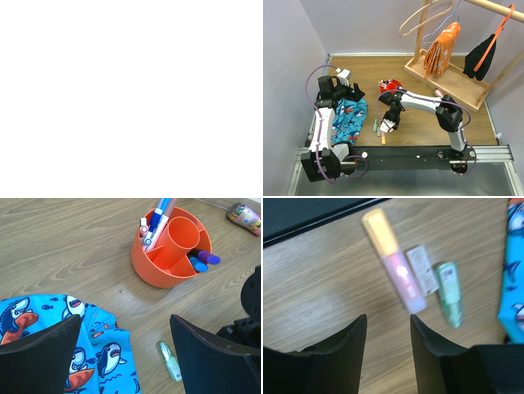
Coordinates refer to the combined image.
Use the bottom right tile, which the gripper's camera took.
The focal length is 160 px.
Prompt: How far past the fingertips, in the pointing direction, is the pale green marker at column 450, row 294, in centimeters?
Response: 4.2 centimetres

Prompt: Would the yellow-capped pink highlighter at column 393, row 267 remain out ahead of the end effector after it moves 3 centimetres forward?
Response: yes

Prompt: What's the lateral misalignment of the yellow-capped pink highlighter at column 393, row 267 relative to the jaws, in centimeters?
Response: right by 0.6 centimetres

